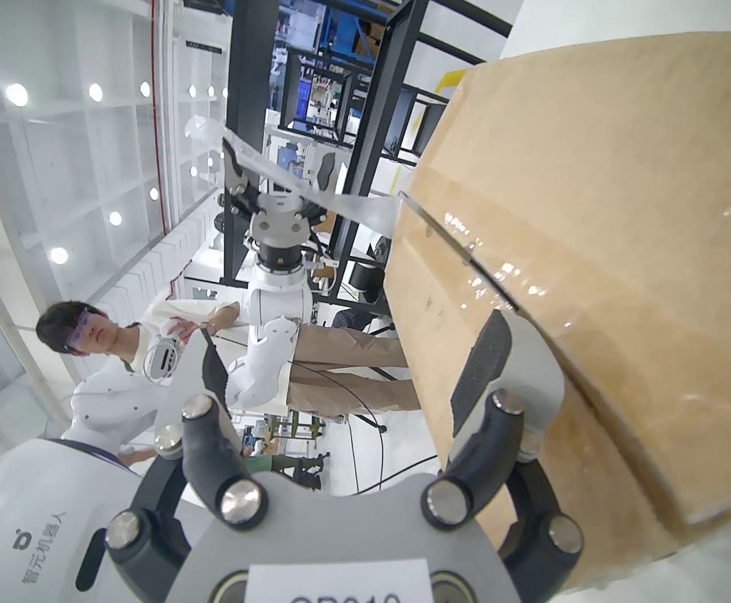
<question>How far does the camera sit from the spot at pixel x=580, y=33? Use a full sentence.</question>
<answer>Looking through the camera, the spot at pixel x=580, y=33 is about 29.7 cm away.</answer>
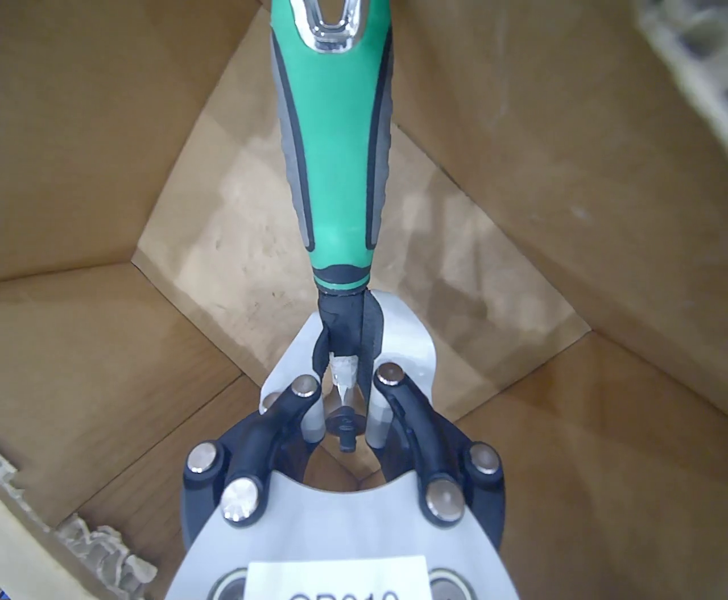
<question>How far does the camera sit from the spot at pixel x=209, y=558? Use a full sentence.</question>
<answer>Looking through the camera, the spot at pixel x=209, y=558 is about 5.2 cm away.</answer>
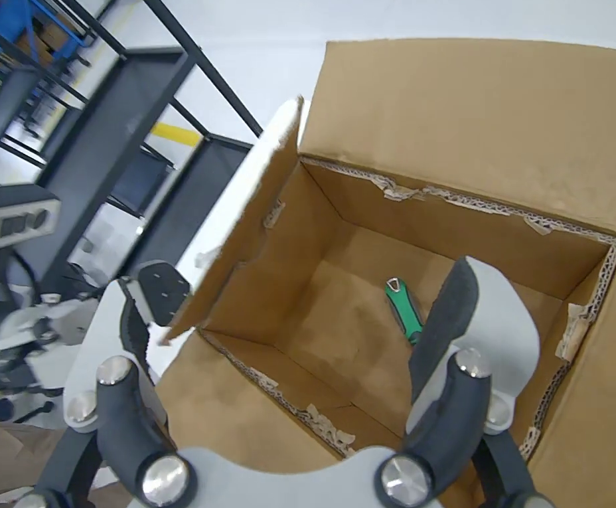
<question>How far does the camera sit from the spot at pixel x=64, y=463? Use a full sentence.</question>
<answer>Looking through the camera, the spot at pixel x=64, y=463 is about 7.0 cm away.</answer>
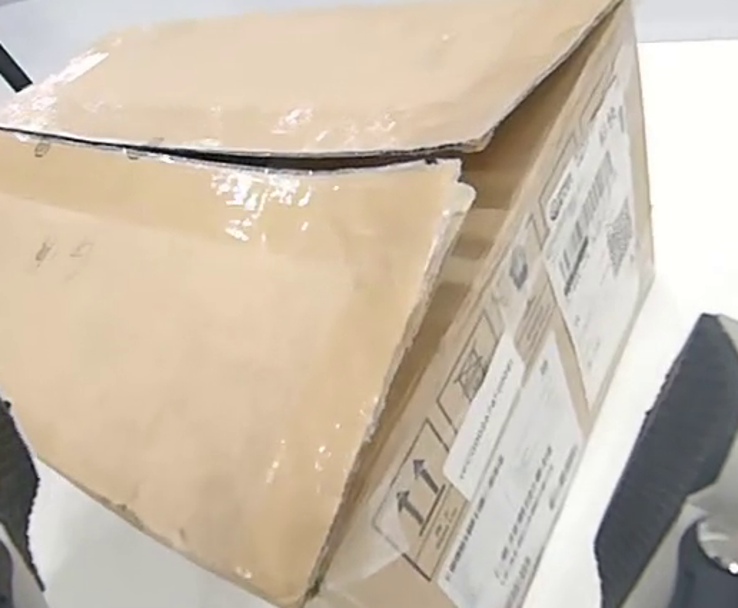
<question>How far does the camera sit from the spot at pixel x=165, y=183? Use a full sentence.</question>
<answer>Looking through the camera, the spot at pixel x=165, y=183 is about 25.6 cm away.</answer>
